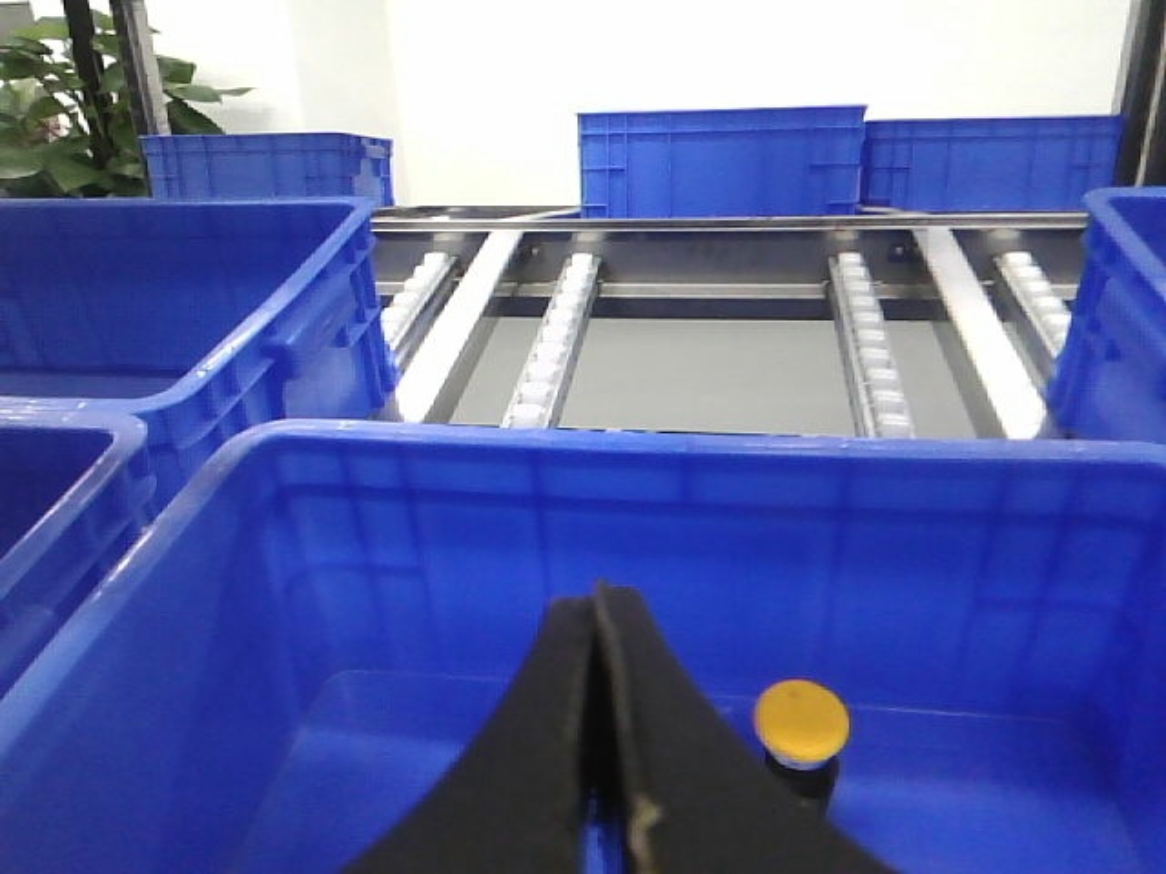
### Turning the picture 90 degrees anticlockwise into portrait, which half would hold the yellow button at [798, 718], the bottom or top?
Top

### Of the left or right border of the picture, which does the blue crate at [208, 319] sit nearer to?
Left

